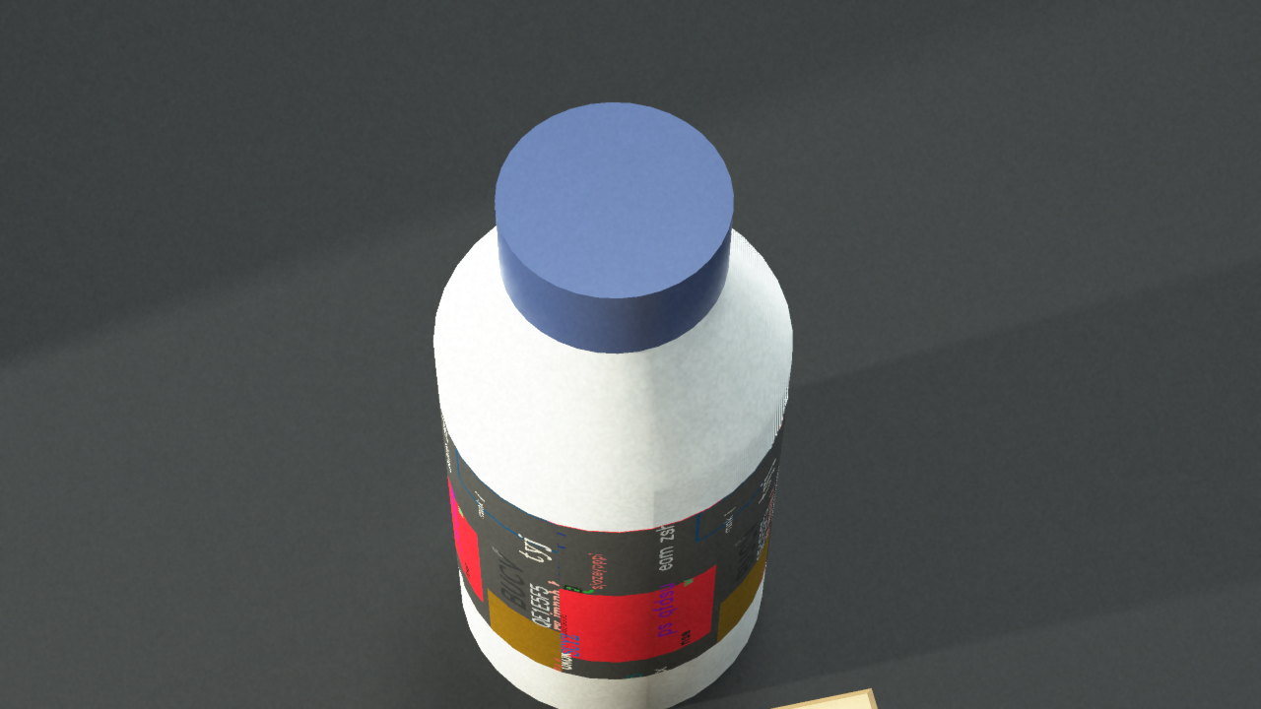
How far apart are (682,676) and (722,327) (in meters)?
0.081

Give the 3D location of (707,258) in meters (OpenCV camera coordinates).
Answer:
(0.010, -0.012, 0.303)

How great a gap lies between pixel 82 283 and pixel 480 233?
7.0cm

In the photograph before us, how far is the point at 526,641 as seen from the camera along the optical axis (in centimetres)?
37.1

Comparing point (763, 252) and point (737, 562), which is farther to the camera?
point (763, 252)

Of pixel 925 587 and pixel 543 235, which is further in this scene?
pixel 925 587

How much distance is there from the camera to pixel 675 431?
1.049 feet

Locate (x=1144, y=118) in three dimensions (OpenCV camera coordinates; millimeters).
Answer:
(94, -43, 449)

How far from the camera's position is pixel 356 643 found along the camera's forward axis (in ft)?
1.289

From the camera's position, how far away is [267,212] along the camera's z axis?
1.431ft

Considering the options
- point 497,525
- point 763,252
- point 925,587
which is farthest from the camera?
point 763,252

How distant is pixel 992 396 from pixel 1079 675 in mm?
52

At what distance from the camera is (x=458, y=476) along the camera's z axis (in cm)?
34.6

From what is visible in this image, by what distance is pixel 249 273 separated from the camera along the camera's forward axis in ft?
1.409

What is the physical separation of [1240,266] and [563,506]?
0.527ft

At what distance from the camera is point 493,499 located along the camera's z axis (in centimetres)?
33.7

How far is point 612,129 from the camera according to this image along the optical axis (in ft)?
1.027

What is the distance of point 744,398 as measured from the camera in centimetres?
32.4

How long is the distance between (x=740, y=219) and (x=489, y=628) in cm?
9.7

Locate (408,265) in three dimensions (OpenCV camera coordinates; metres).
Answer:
(-0.039, -0.016, 0.431)

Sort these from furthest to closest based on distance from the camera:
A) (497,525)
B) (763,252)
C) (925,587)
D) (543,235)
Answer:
1. (763,252)
2. (925,587)
3. (497,525)
4. (543,235)

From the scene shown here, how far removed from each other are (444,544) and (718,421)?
9.3 centimetres
